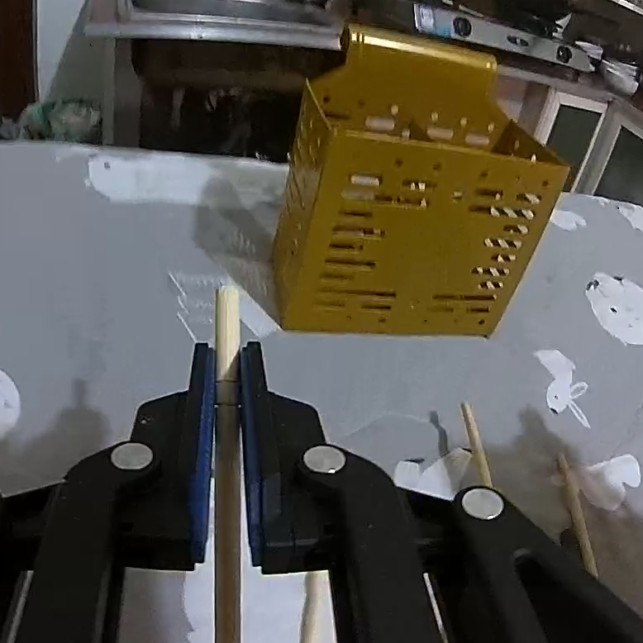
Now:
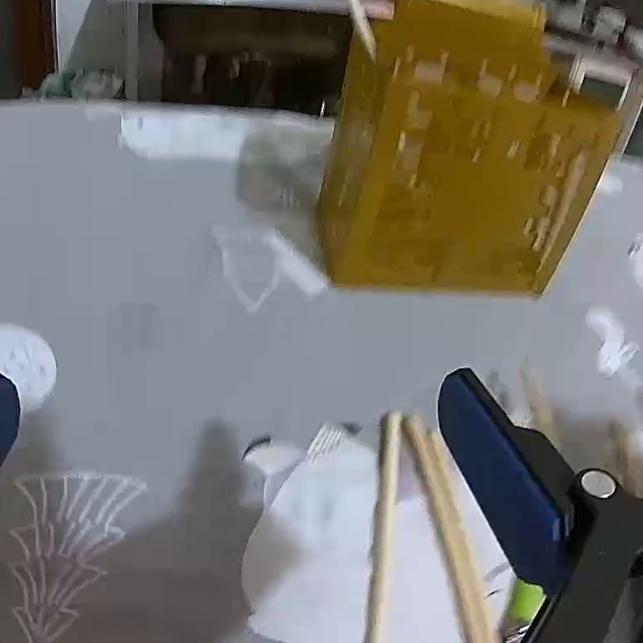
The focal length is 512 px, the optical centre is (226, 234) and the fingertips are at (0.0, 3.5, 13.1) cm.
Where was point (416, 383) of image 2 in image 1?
[356, 423]
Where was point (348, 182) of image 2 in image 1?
[299, 229]
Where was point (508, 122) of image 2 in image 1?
[454, 172]
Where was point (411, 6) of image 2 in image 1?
[363, 57]
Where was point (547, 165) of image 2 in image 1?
[495, 211]
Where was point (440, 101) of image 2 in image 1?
[382, 157]
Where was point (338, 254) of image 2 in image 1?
[288, 298]
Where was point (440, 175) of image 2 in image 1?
[386, 223]
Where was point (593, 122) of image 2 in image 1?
[542, 169]
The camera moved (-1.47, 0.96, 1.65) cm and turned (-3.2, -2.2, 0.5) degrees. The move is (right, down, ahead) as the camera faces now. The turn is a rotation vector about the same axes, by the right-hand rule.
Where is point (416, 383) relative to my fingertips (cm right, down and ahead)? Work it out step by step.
In image 1: (356, 423)
Lens distortion: too large to triangulate
Depth ≈ 23.3 cm
Right of the camera ≈ 9.4 cm
Down from the camera ≈ 7.4 cm
Offset = (right, down, depth) - fingertips = (9.4, 7.4, 23.3) - (0.0, 3.5, 13.1) = (9.4, 3.9, 10.2) cm
Between the fingers? no
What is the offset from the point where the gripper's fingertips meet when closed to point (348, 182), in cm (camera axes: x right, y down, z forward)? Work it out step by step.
In image 1: (299, 229)
Lens distortion: too large to triangulate
Depth ≈ 26.8 cm
Right of the camera = (x - centre x) × depth / focal length = (348 - 226) × 26.8 / 512 = 6.4 cm
Down from the camera = (y - centre y) × depth / focal length = (182 - 234) × 26.8 / 512 = -2.7 cm
Offset = (right, down, depth) - fingertips = (6.4, -2.7, 26.8) - (0.0, 3.5, 13.1) = (6.4, -6.2, 13.7) cm
Between the fingers? no
